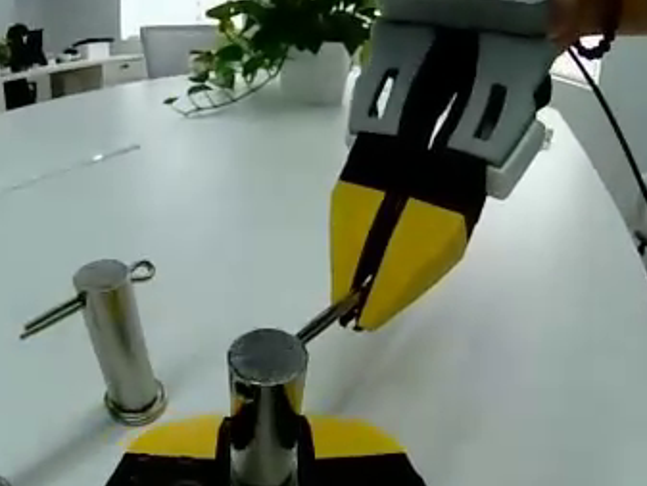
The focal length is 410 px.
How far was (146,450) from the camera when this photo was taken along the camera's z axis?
0.081m

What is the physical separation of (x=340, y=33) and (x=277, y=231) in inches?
20.91

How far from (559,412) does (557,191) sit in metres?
0.385

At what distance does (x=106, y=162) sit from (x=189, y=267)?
252mm

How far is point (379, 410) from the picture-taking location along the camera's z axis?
0.163m

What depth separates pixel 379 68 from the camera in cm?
15.9

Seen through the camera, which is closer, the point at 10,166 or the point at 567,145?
the point at 10,166

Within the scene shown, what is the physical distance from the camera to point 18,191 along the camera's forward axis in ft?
1.047

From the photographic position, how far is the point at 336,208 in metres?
0.147

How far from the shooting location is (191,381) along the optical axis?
164 millimetres

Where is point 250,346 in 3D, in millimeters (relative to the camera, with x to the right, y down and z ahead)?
(-18, 26, 98)

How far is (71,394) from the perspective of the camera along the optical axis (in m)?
0.143

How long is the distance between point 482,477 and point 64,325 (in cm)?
21.1

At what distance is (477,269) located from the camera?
275mm

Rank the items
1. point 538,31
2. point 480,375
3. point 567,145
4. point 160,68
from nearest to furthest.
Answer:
point 538,31, point 480,375, point 567,145, point 160,68

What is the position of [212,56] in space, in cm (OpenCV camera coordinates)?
(-21.9, -38.8, 75.9)

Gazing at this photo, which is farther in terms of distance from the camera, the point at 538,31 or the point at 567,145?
the point at 567,145

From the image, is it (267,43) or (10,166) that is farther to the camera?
(267,43)

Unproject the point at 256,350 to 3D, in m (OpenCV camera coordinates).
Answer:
(-0.016, 0.027, 0.097)

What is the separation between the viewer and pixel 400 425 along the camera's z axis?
0.157 metres

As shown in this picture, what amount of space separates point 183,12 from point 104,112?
3.334 metres

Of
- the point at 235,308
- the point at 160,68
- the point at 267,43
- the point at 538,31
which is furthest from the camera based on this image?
the point at 160,68

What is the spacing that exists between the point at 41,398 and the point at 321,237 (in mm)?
210
